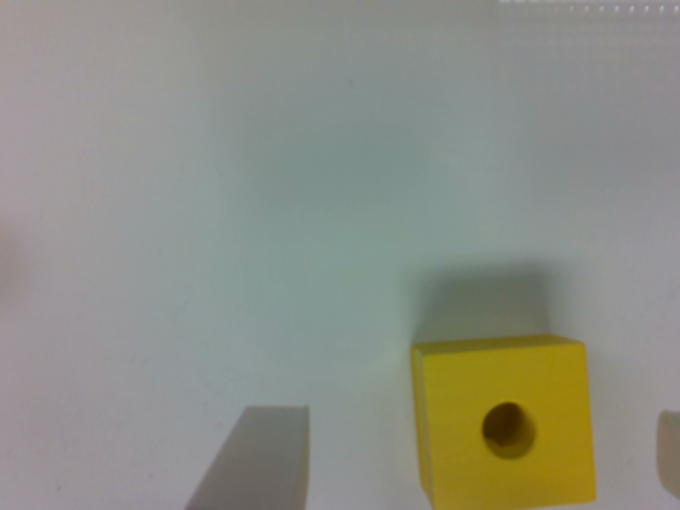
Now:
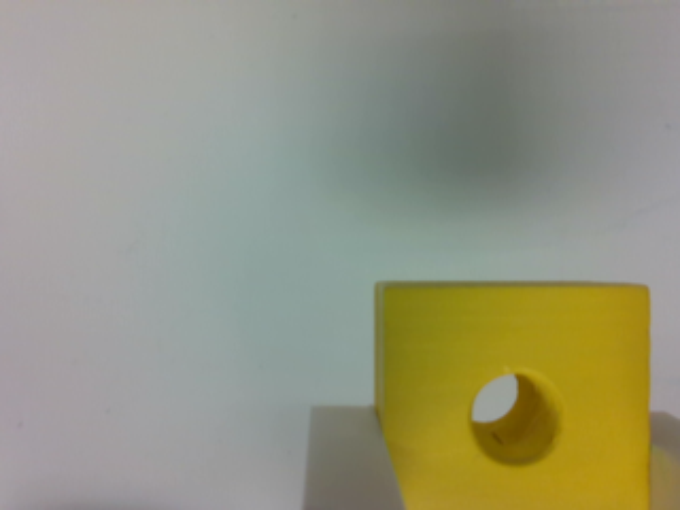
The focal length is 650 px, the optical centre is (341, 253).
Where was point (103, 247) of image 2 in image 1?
[152, 305]
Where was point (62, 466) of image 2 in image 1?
out of view
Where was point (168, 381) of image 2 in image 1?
[216, 444]
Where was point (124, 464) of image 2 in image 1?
out of view
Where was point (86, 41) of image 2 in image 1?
[142, 98]
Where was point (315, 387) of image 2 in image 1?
[366, 453]
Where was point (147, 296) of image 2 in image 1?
[196, 356]
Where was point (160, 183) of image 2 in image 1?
[213, 242]
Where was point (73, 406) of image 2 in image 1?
[116, 470]
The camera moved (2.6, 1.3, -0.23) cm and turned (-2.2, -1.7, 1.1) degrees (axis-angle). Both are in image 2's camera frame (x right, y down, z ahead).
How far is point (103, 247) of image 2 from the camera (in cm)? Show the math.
In image 1: (152, 305)
Lens distortion: small
Without the rotation = (152, 305) rotated by (2.2, 1.7, -1.1) degrees = (174, 283)
Disparity in x = 174 - 103 = 71 px
Pixels from centre = 174 - 341 = -167 px
Depth = (focal length * move right - pixels from centre * move ahead) / disparity = (650 * 2.6 - (-167) * (-0.23)) / 71 = (1690 - 38.41) / 71 = 1651.59 / 71 = 23.3 cm
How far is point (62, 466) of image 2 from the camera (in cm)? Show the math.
In image 1: out of view, so can't triangulate
Depth by eye ~ 23.5 cm
